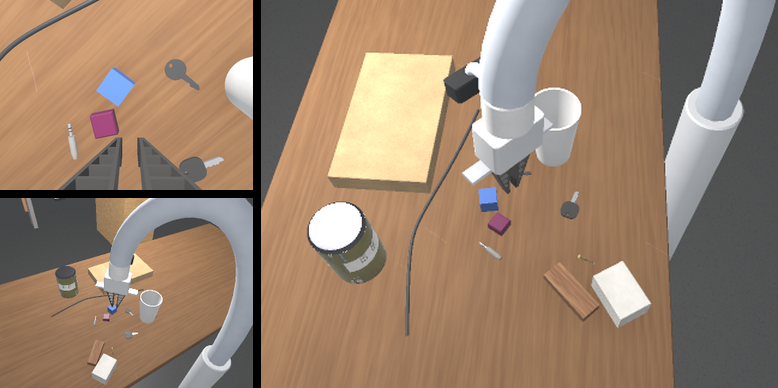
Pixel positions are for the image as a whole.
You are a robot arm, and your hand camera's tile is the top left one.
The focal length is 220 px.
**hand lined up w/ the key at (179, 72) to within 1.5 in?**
No.

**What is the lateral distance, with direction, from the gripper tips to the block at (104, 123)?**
Left 2.5 cm.

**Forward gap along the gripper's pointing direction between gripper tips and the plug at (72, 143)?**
7.0 cm.

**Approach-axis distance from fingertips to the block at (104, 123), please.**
6.1 cm.

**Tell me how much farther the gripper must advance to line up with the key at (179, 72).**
6.9 cm.

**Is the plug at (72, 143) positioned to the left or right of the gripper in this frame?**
Left.

